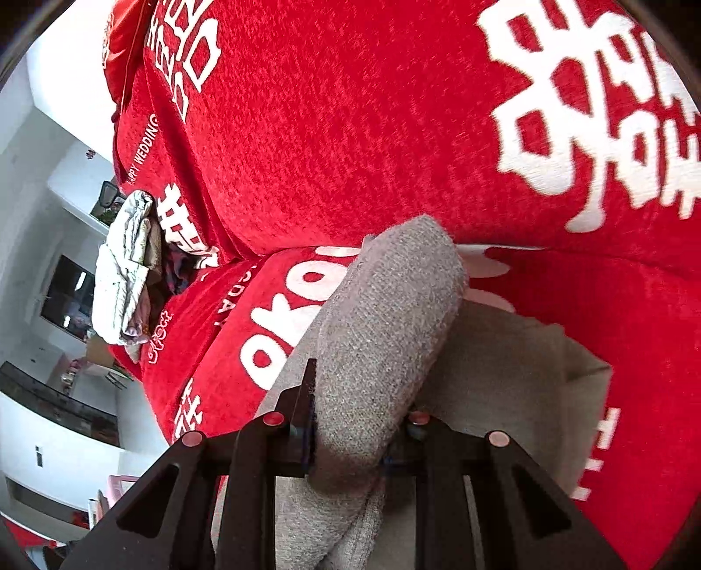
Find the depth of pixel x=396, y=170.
about 0.186 m
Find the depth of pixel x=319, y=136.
about 0.196 m
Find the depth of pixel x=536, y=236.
about 0.173 m
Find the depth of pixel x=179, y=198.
about 0.512 m
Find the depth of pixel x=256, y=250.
about 0.523 m
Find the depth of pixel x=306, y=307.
about 0.351 m
